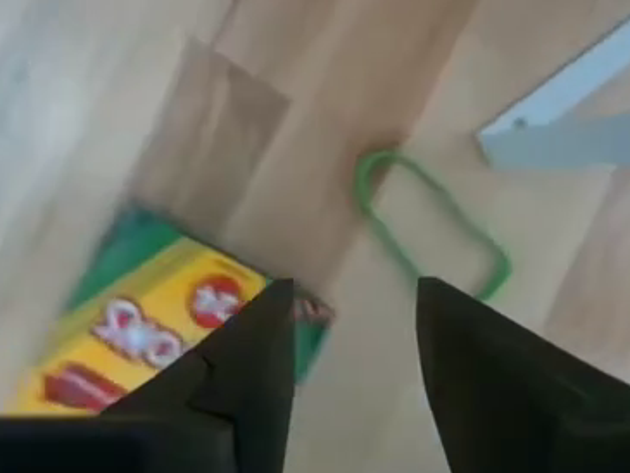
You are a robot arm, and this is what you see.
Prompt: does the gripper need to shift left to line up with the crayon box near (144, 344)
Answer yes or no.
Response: yes

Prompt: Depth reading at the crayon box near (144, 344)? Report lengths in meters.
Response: 0.174

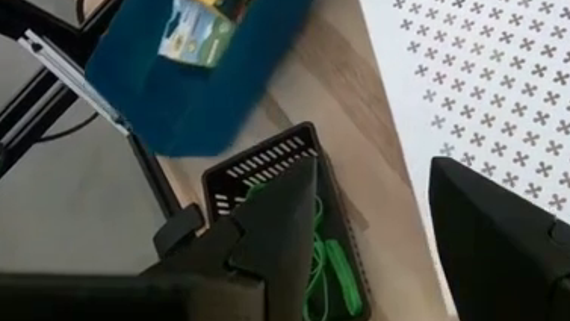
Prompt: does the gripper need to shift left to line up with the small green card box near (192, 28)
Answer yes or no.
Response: yes

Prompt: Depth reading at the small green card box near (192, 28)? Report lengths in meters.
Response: 0.521

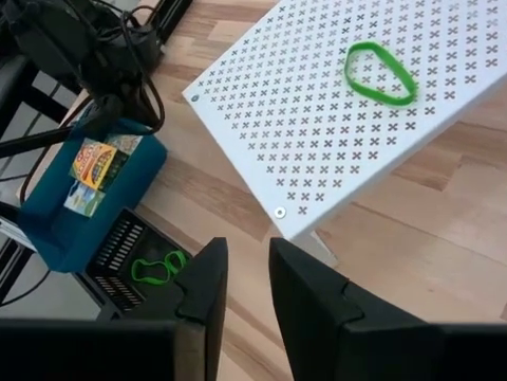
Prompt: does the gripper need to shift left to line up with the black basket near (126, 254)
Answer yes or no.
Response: yes

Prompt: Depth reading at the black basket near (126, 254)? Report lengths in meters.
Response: 0.502

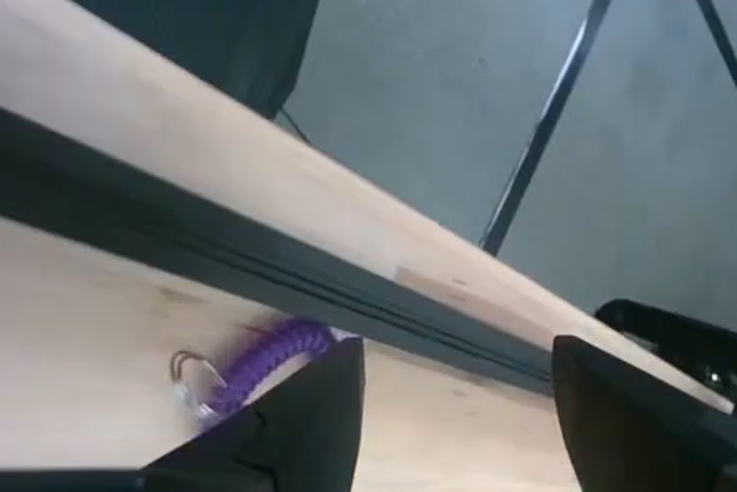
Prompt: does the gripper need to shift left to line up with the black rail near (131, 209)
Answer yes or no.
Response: yes

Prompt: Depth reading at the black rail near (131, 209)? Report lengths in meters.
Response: 0.118

